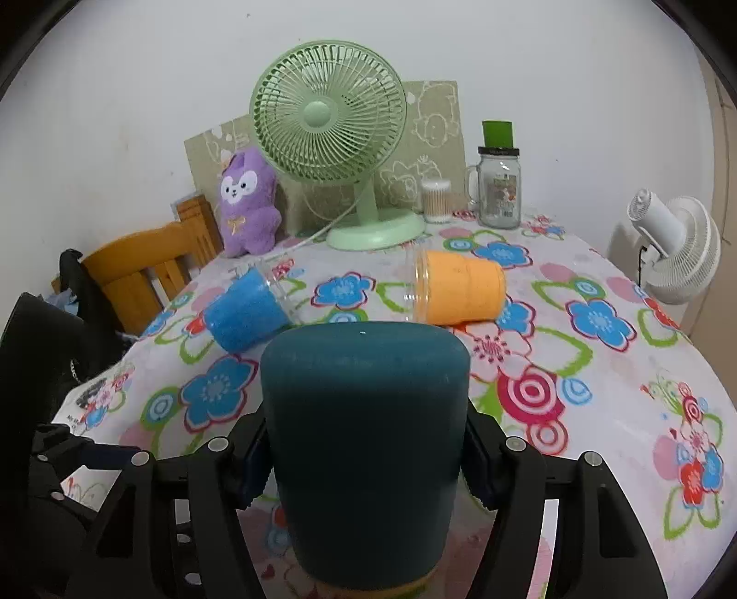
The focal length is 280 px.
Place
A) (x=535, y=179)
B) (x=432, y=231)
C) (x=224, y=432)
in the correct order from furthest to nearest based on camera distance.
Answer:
(x=535, y=179)
(x=432, y=231)
(x=224, y=432)

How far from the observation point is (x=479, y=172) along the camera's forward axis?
400 mm

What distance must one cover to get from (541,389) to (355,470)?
16.2 cm

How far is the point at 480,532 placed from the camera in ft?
0.347

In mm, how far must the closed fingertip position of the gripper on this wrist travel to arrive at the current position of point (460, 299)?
121

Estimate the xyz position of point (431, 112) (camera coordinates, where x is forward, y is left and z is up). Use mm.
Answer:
(439, -128, 394)

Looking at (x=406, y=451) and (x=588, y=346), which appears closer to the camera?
(x=406, y=451)

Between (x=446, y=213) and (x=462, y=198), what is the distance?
0.093m

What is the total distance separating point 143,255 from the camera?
577 millimetres

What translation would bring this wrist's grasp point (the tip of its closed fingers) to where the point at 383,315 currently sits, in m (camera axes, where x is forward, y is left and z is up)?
(0.149, -0.015, 0.036)

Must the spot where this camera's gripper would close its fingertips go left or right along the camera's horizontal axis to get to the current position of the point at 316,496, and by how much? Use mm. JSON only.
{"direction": "left", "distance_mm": 17}

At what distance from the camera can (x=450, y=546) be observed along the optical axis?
103 millimetres

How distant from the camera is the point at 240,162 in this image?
46.9cm

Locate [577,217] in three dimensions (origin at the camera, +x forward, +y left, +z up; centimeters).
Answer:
(52.4, -52.0, 24.1)

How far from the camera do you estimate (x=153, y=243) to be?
0.558 meters

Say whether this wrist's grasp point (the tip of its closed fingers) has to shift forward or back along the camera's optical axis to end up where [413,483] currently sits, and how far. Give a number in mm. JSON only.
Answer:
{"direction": "back", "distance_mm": 56}

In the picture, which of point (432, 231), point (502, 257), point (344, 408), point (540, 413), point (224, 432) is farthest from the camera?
point (432, 231)

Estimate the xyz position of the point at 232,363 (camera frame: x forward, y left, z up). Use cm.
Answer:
(25.4, 13.2, -4.7)

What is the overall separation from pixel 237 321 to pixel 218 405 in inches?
3.09

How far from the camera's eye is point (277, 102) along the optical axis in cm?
28.0

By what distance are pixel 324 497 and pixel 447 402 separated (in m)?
0.048

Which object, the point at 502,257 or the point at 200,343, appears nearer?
the point at 200,343

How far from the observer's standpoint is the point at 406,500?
0.073 metres

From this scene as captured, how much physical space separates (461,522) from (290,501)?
0.096 meters

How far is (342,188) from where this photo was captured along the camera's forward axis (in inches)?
21.22

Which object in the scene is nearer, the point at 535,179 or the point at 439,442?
the point at 439,442

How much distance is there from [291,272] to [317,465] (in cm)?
36.3
